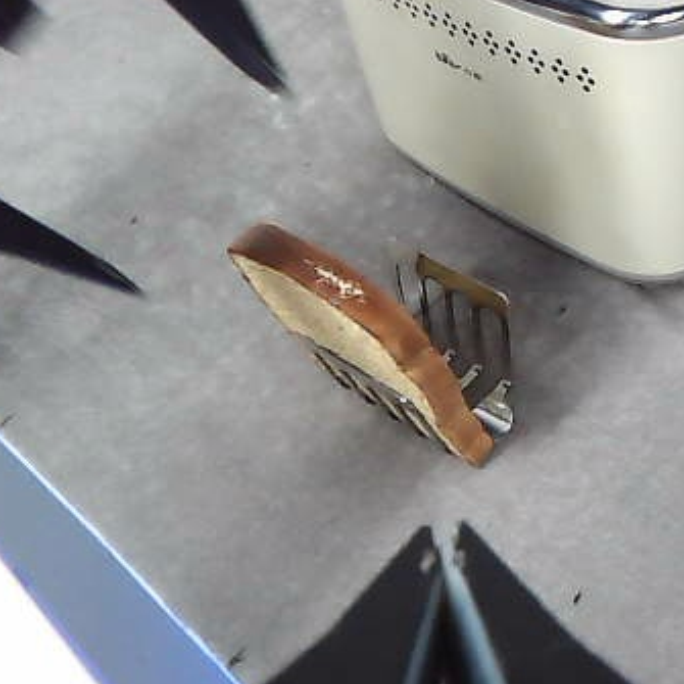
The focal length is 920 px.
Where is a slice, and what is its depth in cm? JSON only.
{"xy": [309, 286], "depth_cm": 35.9}
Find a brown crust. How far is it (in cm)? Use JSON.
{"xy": [268, 246], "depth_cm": 36.9}
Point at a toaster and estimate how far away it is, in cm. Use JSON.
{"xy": [595, 58], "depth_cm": 37.6}
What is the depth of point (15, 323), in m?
0.579
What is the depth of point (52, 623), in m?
0.466
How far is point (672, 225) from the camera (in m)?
0.448
